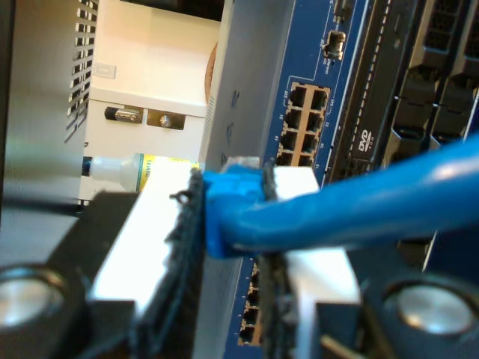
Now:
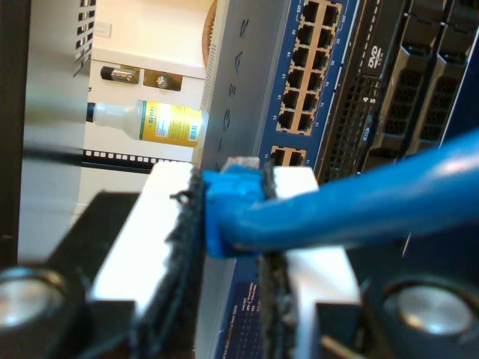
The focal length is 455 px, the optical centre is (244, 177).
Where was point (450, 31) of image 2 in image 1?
[444, 112]
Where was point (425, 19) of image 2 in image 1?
[417, 102]
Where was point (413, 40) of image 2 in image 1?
[405, 123]
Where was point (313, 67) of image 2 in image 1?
[303, 150]
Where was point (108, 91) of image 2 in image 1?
[111, 132]
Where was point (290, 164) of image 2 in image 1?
hidden
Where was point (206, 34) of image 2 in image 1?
[209, 75]
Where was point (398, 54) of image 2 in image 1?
[390, 137]
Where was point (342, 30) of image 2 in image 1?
[331, 114]
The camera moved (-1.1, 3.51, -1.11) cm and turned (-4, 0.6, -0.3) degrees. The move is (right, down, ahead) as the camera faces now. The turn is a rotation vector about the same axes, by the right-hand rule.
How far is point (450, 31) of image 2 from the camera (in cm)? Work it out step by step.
Same point in image 1: (444, 112)
Lens distortion: small
With the camera's turn undone = (444, 112) rotated by (4, -0.6, 0.3) degrees = (441, 81)
Parallax in y = 81 - 31 = 50 px
Pixels from centre = 81 - 177 = -96 px
Depth = (focal length * move down - pixels from centre * move ahead) / parallax = (455 * 3.51 - (-96) * (-1.11)) / 50 = (1597.05 - 106.56) / 50 = 1490.49 / 50 = 29.8 cm
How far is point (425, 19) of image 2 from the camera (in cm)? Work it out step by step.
Same point in image 1: (417, 102)
Lens distortion: small
With the camera's turn undone = (417, 102) rotated by (4, -0.6, 0.3) degrees = (414, 70)
Parallax in y = 70 - 19 = 51 px
Pixels from centre = 70 - 177 = -107 px
Depth = (focal length * move down - pixels from centre * move ahead) / parallax = (455 * 3.51 - (-107) * (-1.11)) / 51 = (1597.05 - 118.77) / 51 = 1478.28 / 51 = 29.0 cm
